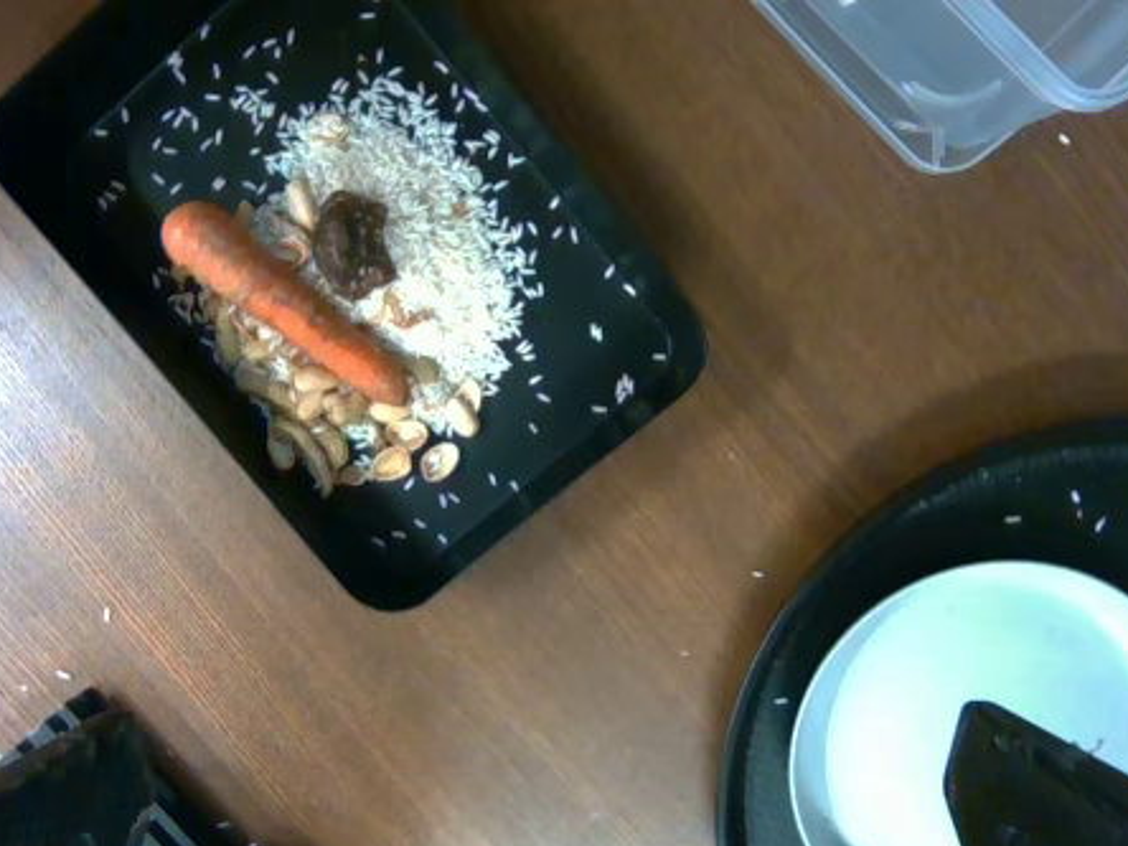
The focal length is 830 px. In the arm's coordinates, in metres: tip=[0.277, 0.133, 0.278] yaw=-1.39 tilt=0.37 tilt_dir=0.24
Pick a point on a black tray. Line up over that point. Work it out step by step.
Black tray: pixel (64, 143)
Where the gripper would land: (570, 483)
Error right in the picture: about -0.227 m
Error up in the picture: about 0.149 m
Picture right, in the arm's axes = (cos(yaw), sin(yaw)) = (cos(-1.39), sin(-1.39)) = (0.180, -0.984)
Picture up, in the arm's axes = (-sin(yaw), cos(yaw)) = (0.984, 0.180)
Move = error right * picture right + error up * picture up = -0.227 * (0.180, -0.984) + 0.149 * (0.984, 0.180) = (0.106, 0.250) m
Goal = tip + move = (0.277, 0.133) + (0.106, 0.250) = (0.383, 0.383) m
Distance to move = sqrt(0.106^2 + 0.250^2) = 0.272 m
Lined up already (within 0.02 m)? 0.272 >= 0.02, so no
